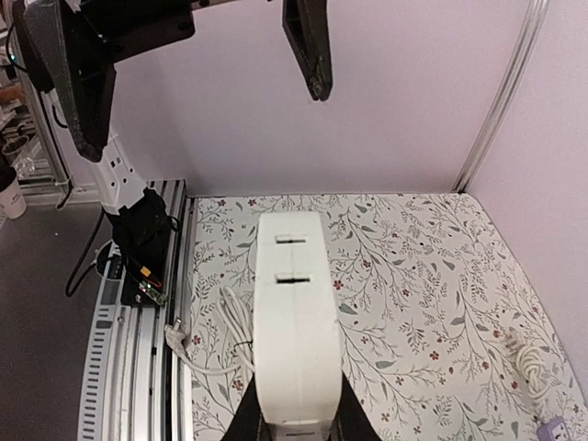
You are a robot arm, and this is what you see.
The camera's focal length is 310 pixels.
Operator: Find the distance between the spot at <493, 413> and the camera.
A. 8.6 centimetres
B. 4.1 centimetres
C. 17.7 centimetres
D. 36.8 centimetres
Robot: D
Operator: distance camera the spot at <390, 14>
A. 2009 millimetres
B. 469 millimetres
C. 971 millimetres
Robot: B
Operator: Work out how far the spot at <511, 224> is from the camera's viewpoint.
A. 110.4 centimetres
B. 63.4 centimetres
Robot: B
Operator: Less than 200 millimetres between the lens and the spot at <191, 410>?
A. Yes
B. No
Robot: B
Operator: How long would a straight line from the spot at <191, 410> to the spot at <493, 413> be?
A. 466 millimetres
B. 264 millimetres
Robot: A
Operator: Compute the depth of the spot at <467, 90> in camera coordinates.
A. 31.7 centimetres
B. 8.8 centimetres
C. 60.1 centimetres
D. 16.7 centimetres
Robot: C
